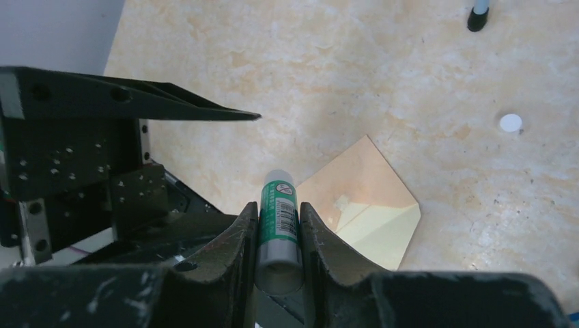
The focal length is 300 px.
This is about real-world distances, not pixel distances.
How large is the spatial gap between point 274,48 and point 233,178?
221 millimetres

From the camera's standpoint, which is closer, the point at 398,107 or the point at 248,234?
the point at 248,234

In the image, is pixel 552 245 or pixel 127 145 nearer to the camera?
pixel 127 145

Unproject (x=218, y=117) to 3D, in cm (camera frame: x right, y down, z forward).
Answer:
(-4.3, -3.0, 18.0)

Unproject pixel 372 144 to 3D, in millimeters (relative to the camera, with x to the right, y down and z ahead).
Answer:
(112, -29, 398)

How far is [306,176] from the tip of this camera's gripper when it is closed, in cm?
29.4

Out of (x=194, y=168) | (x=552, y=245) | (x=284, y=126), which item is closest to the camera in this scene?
(x=552, y=245)

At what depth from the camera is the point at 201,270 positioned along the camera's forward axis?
0.224 ft

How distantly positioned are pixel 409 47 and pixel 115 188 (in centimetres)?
36.6

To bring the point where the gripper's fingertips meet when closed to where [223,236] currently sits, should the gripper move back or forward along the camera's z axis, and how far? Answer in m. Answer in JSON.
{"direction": "back", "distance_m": 0.051}

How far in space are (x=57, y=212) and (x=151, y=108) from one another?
0.265 ft

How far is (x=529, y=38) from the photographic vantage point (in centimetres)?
32.4

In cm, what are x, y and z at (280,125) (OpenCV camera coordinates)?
(-1.5, -6.3, 45.8)

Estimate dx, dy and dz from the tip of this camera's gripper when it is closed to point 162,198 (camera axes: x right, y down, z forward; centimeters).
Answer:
(-9.4, 0.5, 7.9)

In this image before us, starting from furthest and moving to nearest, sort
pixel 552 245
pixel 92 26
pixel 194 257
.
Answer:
pixel 92 26 > pixel 552 245 > pixel 194 257

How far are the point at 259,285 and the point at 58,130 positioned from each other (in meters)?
0.13

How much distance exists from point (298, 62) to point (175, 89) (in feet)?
0.90

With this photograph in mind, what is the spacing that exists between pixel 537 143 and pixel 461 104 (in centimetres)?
8.8

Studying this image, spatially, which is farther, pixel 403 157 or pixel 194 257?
pixel 403 157

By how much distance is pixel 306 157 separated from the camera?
441 mm

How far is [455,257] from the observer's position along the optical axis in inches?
14.16

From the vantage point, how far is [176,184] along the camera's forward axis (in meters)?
0.55

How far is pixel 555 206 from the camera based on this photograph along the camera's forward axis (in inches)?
12.49

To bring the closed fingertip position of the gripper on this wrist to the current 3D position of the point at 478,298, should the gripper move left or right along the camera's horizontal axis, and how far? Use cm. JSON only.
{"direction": "right", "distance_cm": 2.5}

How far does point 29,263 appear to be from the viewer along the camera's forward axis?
150mm

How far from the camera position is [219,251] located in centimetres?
8.3

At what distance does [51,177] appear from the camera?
0.481ft
